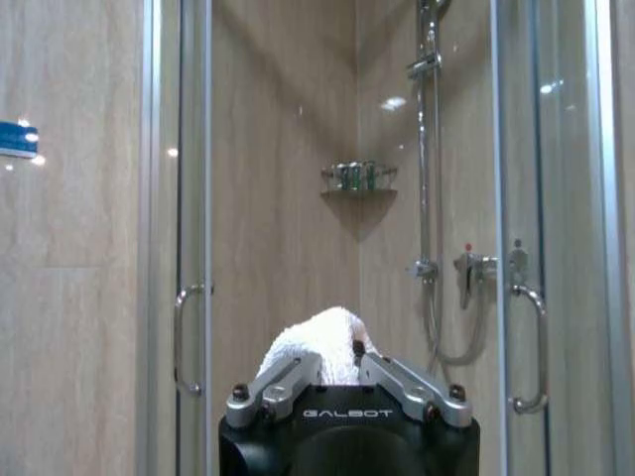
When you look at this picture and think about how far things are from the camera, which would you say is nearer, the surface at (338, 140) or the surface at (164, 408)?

the surface at (164, 408)

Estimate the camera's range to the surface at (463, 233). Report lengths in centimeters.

105.8 cm

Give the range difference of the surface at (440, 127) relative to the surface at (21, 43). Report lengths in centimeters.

32.1 cm

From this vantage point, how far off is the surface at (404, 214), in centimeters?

127.0 cm

